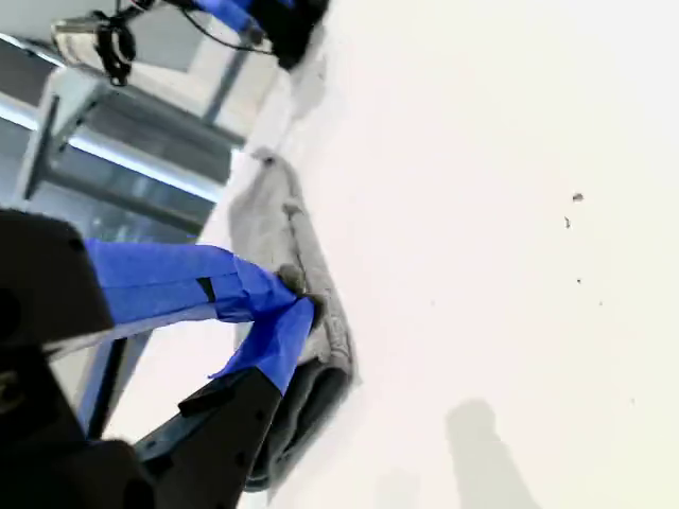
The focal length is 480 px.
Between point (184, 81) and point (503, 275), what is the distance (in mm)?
3962

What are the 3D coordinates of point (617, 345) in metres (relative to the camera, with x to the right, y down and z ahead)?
(0.082, 0.027, 0.144)

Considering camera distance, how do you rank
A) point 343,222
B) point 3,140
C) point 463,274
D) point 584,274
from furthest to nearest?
point 3,140
point 343,222
point 463,274
point 584,274

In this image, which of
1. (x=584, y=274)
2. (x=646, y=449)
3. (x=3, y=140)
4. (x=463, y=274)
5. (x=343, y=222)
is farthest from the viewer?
(x=3, y=140)

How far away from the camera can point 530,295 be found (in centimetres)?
17.7

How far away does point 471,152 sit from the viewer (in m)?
0.24

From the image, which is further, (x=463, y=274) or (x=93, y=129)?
(x=93, y=129)

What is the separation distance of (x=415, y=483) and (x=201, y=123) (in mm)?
4057

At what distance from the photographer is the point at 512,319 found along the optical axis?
0.18 metres

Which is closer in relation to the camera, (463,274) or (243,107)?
(463,274)

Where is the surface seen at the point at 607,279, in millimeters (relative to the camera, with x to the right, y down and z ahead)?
(85, 8, 155)

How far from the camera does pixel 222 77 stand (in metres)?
3.73

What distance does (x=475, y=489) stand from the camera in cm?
16.3

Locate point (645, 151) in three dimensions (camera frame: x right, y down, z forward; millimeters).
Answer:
(101, -34, 161)

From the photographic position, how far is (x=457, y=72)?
282mm

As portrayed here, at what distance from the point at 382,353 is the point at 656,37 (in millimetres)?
172

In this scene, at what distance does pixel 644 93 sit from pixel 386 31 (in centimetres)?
27.4

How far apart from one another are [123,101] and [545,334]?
4005 mm

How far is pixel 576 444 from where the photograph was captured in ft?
0.47

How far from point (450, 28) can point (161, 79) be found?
3814 mm

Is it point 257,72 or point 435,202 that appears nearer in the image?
point 435,202

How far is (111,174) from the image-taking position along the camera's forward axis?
3.76m

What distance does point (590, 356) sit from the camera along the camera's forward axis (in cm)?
14.9
